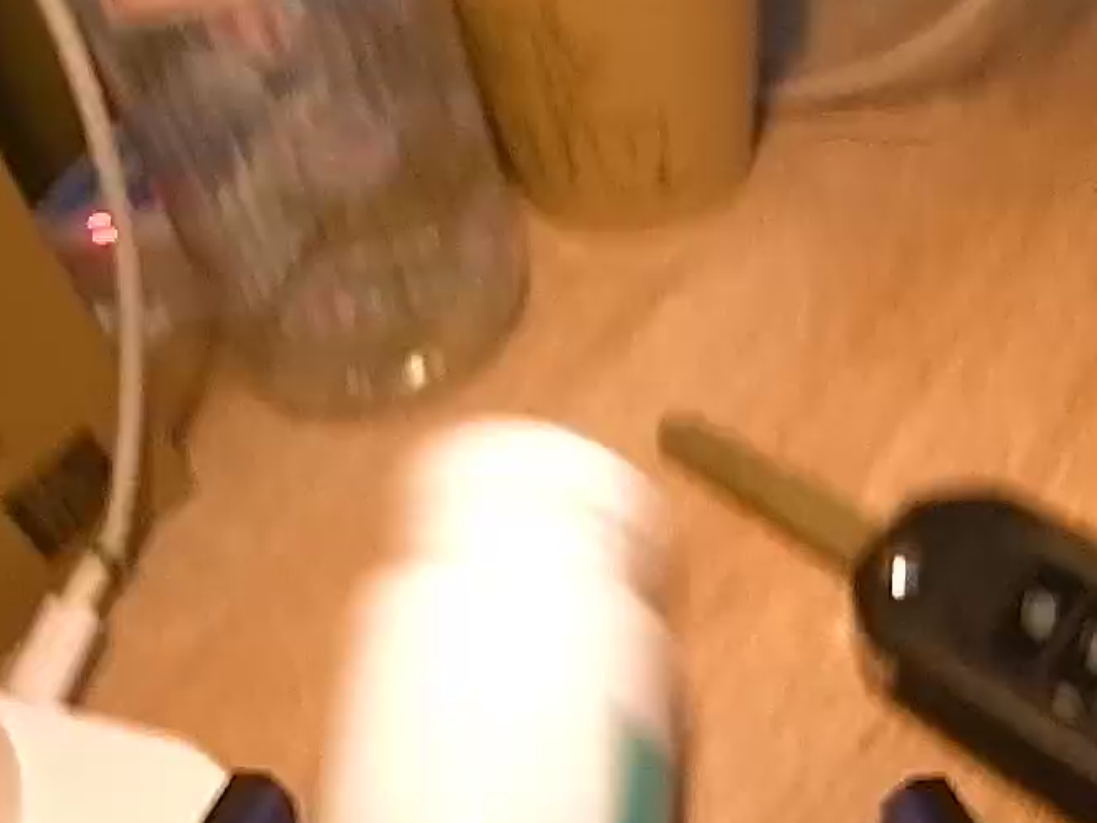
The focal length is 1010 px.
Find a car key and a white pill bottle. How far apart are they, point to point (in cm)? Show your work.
Car key: at (1053, 645), depth ~ 12.2 cm
White pill bottle: at (508, 727), depth ~ 10.4 cm
Difference across the image ~ 7.0 cm
Depth difference = 12.2 - 10.4 = 1.8 cm
Straight-line distance = sqrt(difference across the image**2 + depth difference**2) = sqrt(7.0**2 + 1.8**2) = 7.2 cm
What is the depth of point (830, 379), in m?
0.179
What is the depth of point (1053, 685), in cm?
11.9
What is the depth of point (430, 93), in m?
0.151
